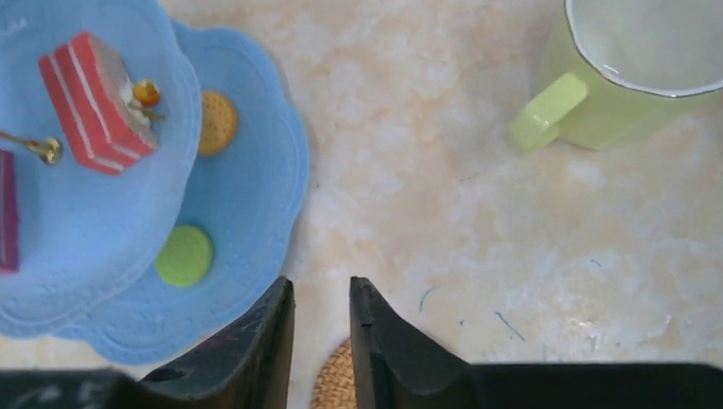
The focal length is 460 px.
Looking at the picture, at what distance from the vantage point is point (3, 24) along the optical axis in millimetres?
251

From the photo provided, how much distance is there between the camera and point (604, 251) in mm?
292

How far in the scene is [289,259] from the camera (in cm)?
32.3

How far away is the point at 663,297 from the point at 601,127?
0.117m

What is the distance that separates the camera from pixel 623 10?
267mm

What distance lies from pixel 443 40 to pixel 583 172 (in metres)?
0.132

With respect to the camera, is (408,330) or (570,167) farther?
(570,167)

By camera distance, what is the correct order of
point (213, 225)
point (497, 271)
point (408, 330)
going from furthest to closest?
point (213, 225) > point (497, 271) > point (408, 330)

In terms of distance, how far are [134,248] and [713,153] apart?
0.344m

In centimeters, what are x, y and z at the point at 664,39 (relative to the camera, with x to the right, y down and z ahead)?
(16.4, -8.9, 25.9)

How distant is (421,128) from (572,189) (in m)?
0.106

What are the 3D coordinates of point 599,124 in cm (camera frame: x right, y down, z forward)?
(12.2, -4.1, 24.2)

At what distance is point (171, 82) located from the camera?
0.767ft

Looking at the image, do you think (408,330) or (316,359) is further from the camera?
(316,359)

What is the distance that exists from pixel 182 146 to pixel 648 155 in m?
0.281

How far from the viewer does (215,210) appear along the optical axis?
1.095 ft

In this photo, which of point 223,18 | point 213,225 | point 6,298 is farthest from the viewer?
point 223,18

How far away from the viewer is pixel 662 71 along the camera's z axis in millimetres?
269

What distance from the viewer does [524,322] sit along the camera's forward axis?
0.957 ft

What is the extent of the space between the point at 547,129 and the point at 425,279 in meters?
0.130

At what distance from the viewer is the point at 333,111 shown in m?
0.339

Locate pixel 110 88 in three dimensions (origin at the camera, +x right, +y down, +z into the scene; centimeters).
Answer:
(-12.3, -5.7, 21.9)

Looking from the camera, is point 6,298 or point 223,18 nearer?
point 6,298
